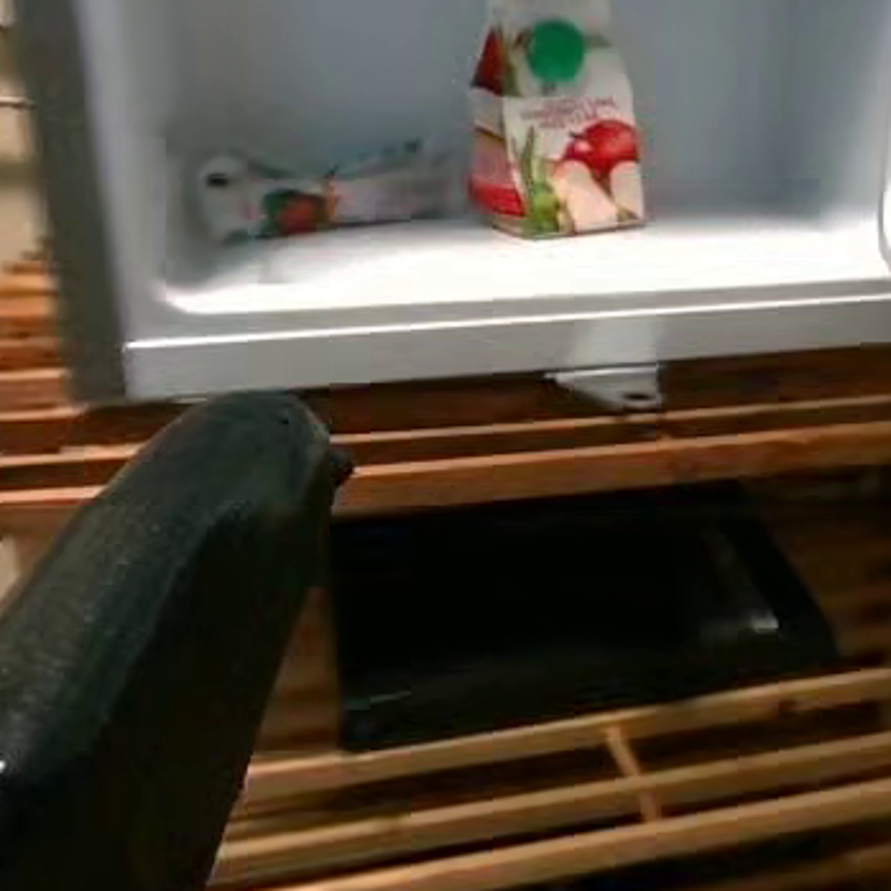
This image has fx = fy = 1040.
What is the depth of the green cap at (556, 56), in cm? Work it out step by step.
True size ~ 3.2 cm
Endpoints: (556, 19), (556, 82)
Size in the image = 82 - 19 = 63 px
Distance = focal length * true size / size in the image = 1040 * 3.2 / 63 = 52.8 cm
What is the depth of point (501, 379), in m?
0.439
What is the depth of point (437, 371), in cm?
42.1
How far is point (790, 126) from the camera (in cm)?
62.4
